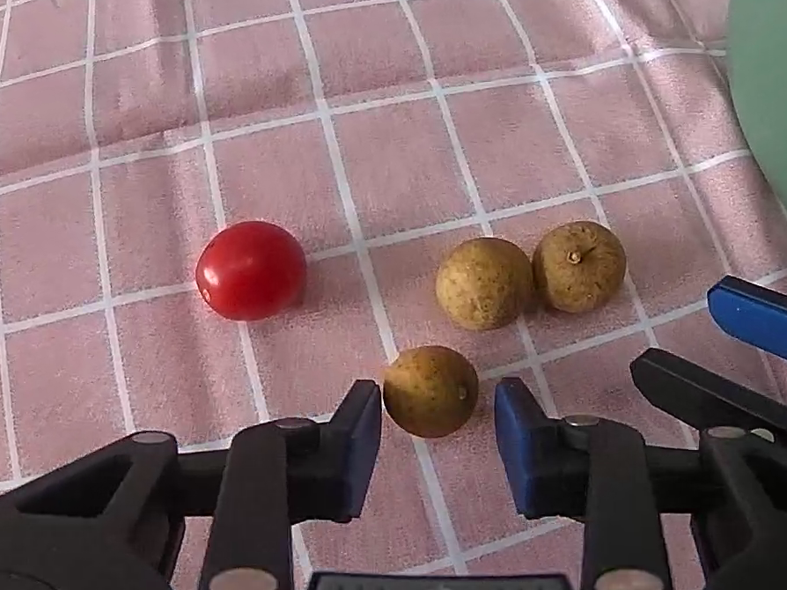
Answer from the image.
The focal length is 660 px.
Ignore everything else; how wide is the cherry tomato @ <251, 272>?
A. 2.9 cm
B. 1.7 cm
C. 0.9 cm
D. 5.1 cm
A.
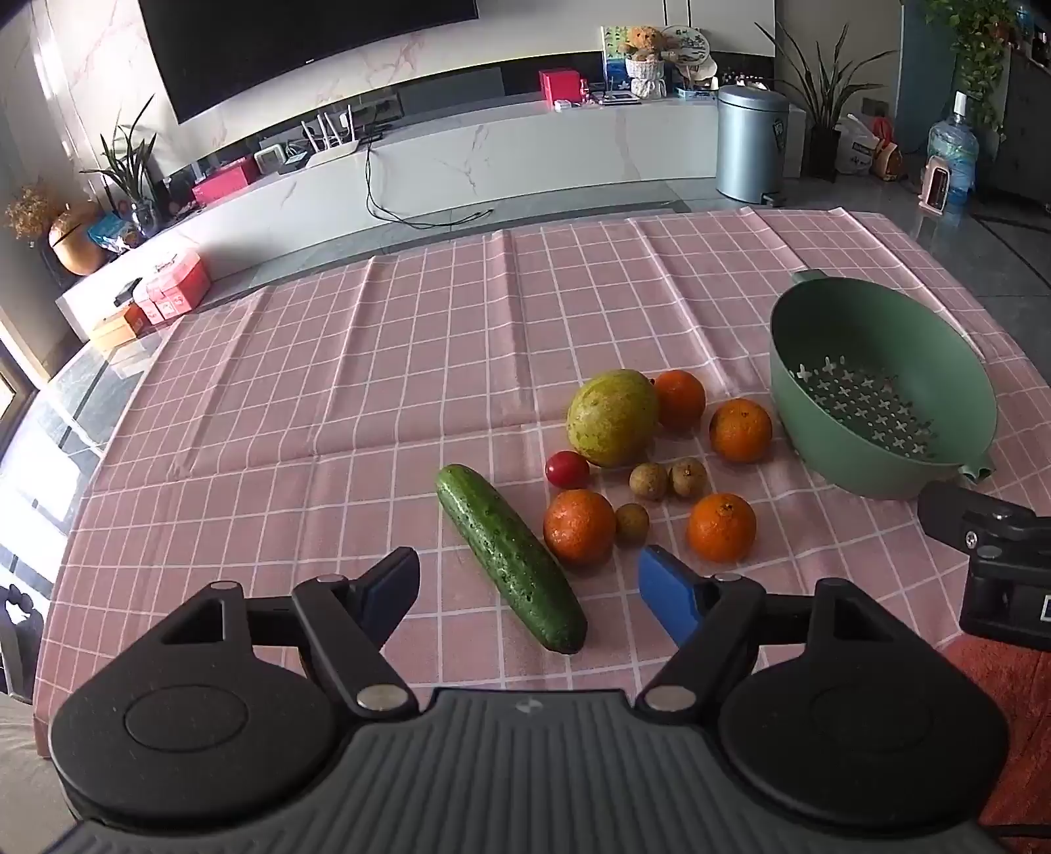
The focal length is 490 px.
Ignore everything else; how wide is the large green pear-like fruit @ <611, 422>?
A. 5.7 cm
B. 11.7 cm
A.
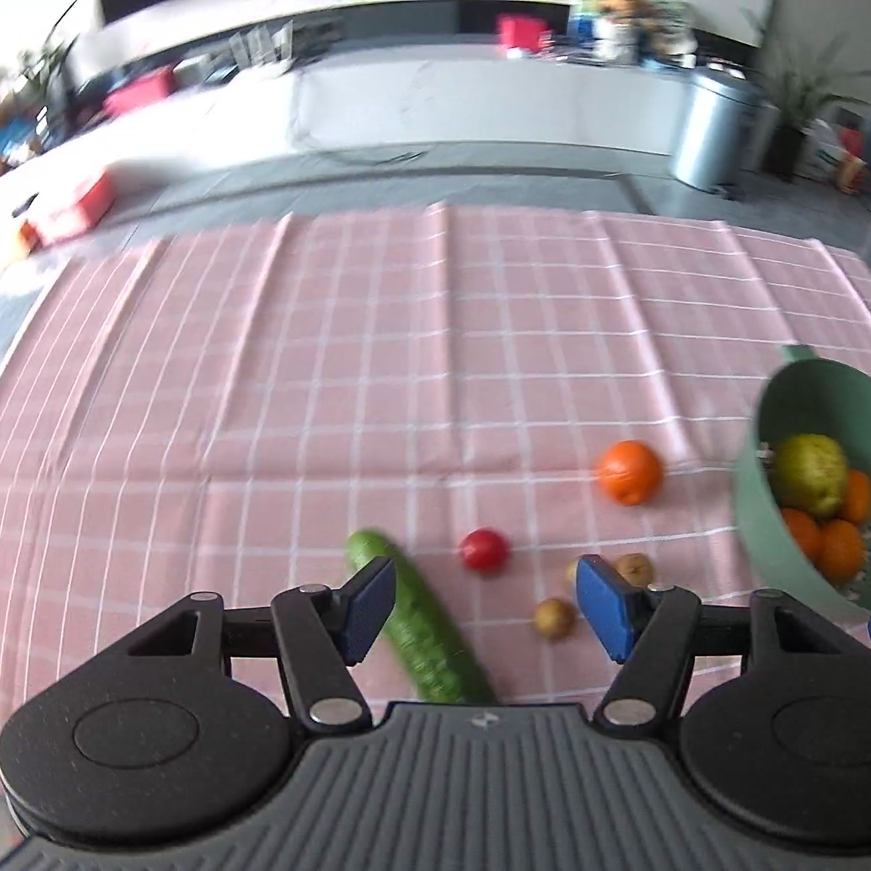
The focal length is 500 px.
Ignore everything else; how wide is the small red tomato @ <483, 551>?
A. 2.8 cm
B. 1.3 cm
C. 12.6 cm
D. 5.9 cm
A.
